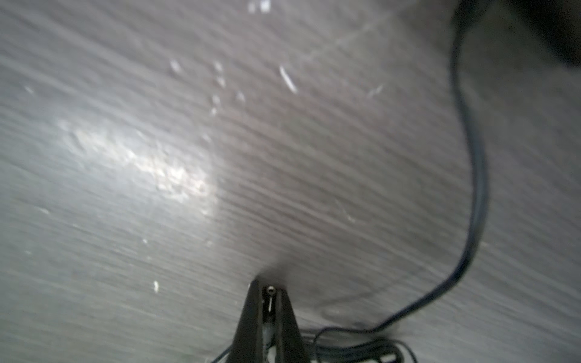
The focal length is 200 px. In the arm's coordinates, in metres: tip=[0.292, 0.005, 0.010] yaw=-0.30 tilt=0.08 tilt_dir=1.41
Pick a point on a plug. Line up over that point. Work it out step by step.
Plug: pixel (270, 289)
Spot straight below the gripper: (275, 296)
Offset right in the picture ≈ -0.003 m
Offset up in the picture ≈ 0.004 m
Picture right, in the arm's axes = (cos(yaw), sin(yaw)) = (cos(-0.30), sin(-0.30)) = (0.955, -0.296)
Picture up, in the arm's axes = (-sin(yaw), cos(yaw)) = (0.296, 0.955)
Move = offset right × picture right + offset up × picture up = -0.003 × (0.955, -0.296) + 0.004 × (0.296, 0.955) = (-0.002, 0.005) m
New position = tip + move = (0.292, 0.005) + (-0.002, 0.005) = (0.290, 0.010) m
Distance to move = √((-0.002)² + 0.005²) = 0.005 m
Lined up before the move (within 0.02 m)? 0.005 < 0.02, so yes
